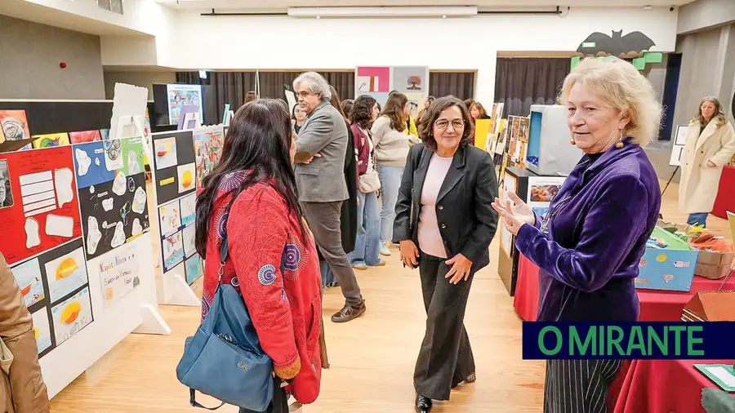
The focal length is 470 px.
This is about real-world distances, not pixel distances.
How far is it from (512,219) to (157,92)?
7918mm

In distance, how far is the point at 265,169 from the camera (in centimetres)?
134

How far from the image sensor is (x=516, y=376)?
2.61 meters

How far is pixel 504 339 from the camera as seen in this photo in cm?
304

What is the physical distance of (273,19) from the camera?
9.27 metres

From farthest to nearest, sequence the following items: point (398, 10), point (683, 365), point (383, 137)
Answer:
point (398, 10) > point (383, 137) > point (683, 365)

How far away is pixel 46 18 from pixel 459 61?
697cm

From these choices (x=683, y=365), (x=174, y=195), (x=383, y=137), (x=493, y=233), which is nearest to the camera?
(x=683, y=365)

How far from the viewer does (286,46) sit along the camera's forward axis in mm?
9344

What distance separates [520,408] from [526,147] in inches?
78.6

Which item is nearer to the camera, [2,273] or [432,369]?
[2,273]

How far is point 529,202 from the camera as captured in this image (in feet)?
10.2

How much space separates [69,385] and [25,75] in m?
7.27

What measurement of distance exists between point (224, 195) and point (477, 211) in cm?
114

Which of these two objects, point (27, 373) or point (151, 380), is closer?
point (27, 373)

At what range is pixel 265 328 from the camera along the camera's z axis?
129cm

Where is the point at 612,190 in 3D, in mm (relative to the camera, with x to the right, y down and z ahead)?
(585, -38, 1130)

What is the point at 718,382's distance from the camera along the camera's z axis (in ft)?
4.21

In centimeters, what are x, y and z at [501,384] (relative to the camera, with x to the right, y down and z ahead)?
(72, 96, 253)

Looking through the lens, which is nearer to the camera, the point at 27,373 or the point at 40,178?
the point at 27,373

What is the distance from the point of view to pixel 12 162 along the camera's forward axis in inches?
78.4

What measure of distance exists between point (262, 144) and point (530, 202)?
2232 mm

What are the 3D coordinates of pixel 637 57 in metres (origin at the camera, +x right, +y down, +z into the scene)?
(4.56, -2.52, 7.98)
